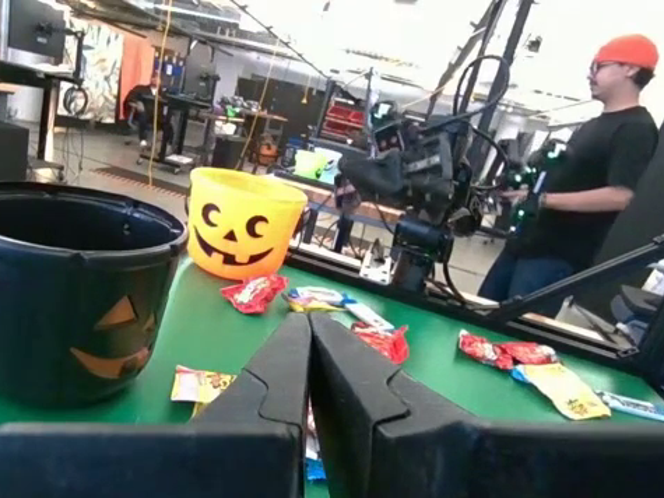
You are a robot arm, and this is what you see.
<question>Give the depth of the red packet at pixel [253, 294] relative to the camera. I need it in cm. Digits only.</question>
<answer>57.7</answer>
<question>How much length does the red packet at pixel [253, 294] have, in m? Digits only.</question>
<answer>0.075</answer>
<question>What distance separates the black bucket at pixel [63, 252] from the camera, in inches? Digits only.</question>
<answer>10.5</answer>
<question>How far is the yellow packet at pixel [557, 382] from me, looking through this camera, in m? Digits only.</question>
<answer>0.561</answer>
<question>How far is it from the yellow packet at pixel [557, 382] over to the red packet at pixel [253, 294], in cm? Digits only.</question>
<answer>39.5</answer>
